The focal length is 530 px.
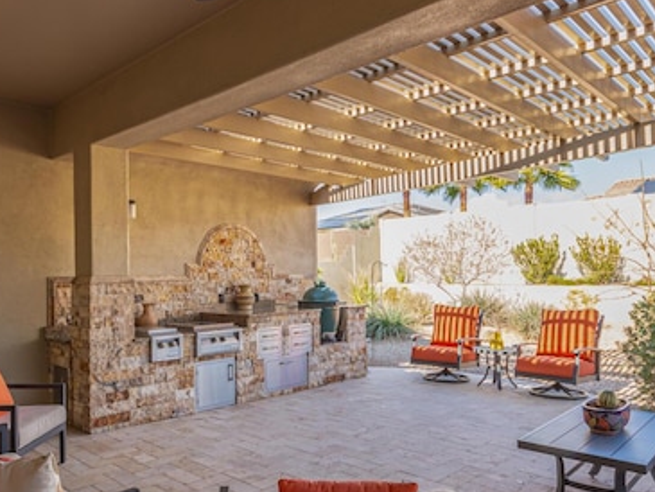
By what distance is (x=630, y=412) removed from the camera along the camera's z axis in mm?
3726

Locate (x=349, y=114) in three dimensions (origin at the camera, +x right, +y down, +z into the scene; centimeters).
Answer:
(20, -137, 571)

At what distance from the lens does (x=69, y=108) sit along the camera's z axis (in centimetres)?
525

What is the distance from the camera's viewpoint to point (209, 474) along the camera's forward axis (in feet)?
12.3

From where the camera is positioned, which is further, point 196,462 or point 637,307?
point 637,307

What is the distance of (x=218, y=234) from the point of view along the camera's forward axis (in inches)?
289

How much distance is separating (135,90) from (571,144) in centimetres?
484

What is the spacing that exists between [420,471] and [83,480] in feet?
8.06

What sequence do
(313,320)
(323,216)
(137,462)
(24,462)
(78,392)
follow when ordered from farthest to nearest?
(323,216), (313,320), (78,392), (137,462), (24,462)

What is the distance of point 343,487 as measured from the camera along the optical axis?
5.35ft

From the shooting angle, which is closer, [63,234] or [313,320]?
[63,234]

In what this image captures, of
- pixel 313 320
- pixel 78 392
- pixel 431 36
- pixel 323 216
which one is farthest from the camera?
pixel 323 216

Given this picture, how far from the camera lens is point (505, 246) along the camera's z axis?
11372 millimetres

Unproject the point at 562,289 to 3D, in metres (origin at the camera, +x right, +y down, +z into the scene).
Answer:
(4.32, 0.84, 10.18)

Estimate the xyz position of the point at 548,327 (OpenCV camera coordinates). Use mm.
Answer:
(2686, 1019, 6707)

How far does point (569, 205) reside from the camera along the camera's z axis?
10881 millimetres

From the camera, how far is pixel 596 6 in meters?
3.55

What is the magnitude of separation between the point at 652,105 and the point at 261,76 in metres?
4.27

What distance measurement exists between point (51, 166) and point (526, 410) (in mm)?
5722

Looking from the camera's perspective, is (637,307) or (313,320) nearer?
(637,307)

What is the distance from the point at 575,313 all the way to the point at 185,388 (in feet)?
15.2

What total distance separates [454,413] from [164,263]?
12.8ft

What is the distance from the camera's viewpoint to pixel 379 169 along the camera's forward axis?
778 cm
